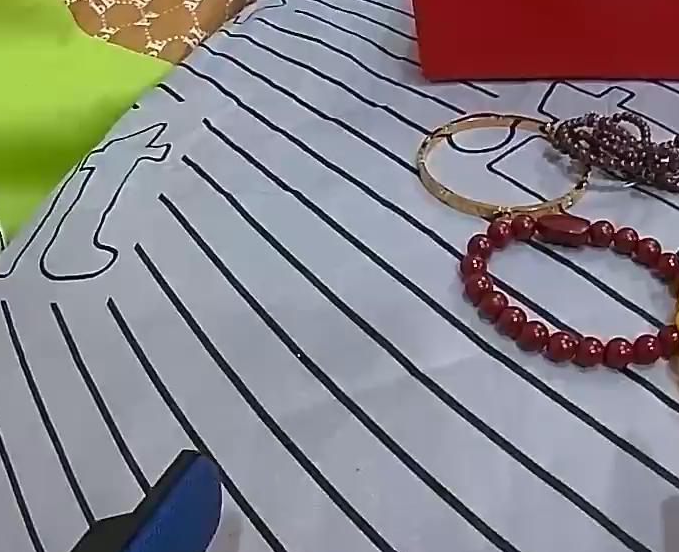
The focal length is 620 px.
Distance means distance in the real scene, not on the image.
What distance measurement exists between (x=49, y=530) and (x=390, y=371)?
4.09 inches

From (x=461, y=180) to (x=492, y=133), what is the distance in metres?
0.03

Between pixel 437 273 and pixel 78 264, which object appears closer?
pixel 437 273

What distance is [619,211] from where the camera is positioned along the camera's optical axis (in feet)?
0.60

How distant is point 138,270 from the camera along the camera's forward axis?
20.6 cm

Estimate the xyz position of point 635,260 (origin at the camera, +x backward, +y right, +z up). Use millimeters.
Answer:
(-166, 87, 5)

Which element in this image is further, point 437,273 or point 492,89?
point 492,89

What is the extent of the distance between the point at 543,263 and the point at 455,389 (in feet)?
0.17

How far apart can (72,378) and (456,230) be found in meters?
0.13

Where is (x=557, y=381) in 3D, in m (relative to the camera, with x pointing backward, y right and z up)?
(-0.146, 0.054, -0.027)

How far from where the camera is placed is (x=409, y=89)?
25.6 cm

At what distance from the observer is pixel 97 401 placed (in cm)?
17.0

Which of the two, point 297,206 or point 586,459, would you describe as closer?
point 586,459

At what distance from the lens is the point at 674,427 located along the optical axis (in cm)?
12.8

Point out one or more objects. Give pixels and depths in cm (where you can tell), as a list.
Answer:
- empty red box [668,23]: 20.6 cm
- gold bangle [503,168]
- red bead bracelet [573,288]
- dark purple bead coil [643,153]: 18.7 cm

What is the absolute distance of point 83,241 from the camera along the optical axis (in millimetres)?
225

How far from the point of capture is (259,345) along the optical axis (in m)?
0.17

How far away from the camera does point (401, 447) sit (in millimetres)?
143
